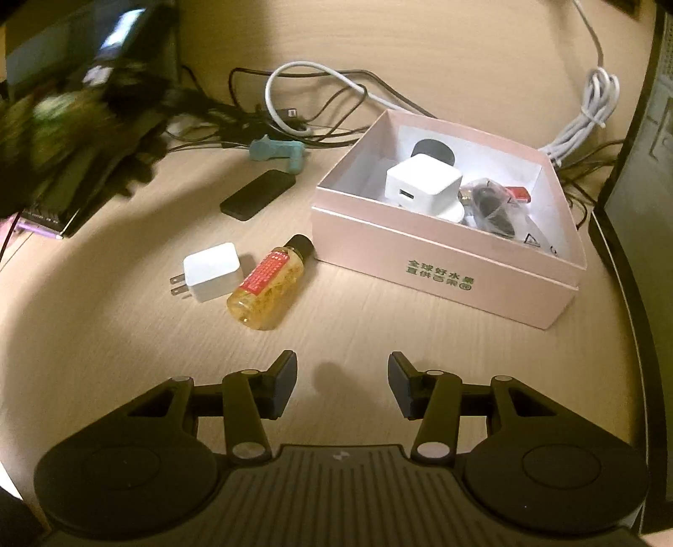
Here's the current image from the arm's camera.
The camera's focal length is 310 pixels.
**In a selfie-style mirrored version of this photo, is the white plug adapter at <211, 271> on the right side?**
yes

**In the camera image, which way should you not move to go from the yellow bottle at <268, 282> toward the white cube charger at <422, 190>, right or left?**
left

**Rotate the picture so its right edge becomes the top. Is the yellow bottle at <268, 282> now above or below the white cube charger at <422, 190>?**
below

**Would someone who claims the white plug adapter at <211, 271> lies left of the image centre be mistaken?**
no

